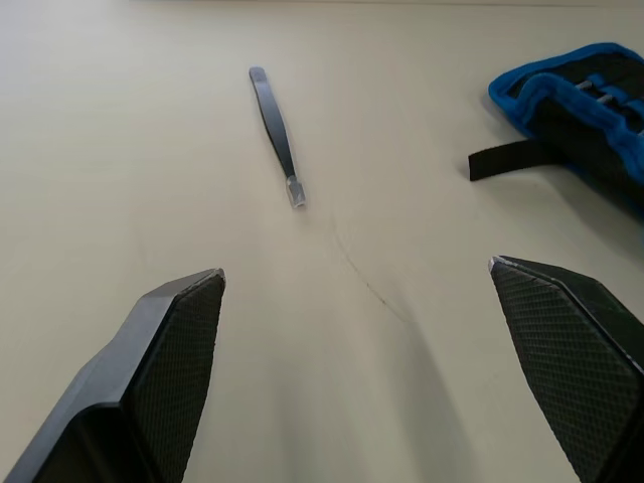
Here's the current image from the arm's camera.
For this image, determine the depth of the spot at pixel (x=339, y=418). Approximately 0.125 metres.
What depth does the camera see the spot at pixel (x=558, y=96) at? Approximately 0.203 metres.
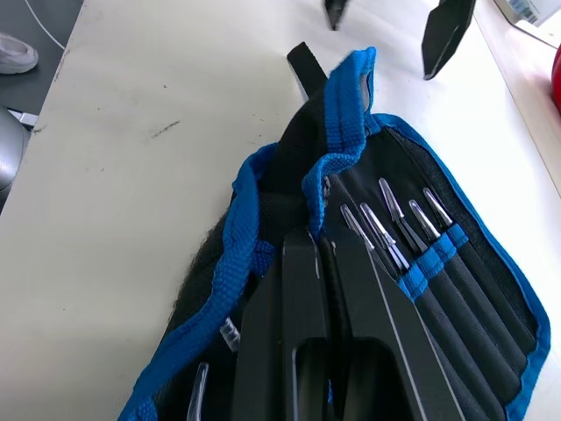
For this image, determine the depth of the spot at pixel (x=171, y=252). Approximately 0.126 metres.
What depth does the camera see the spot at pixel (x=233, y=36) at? Approximately 0.197 metres.
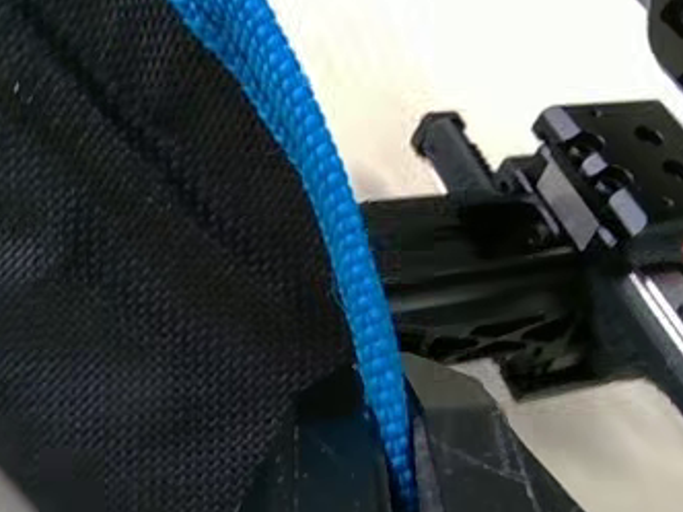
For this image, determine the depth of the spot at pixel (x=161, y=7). Approximately 0.086 metres.
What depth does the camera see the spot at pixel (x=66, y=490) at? Approximately 0.114 metres.
